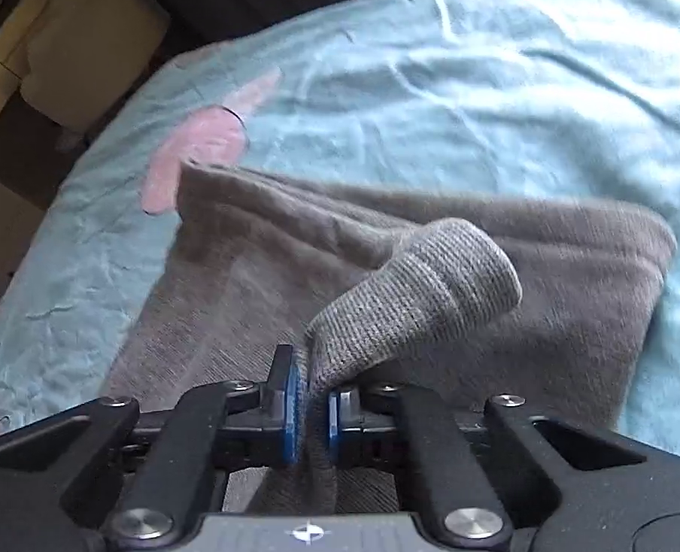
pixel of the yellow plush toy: no yellow plush toy visible
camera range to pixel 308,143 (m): 0.306
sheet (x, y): 640,95
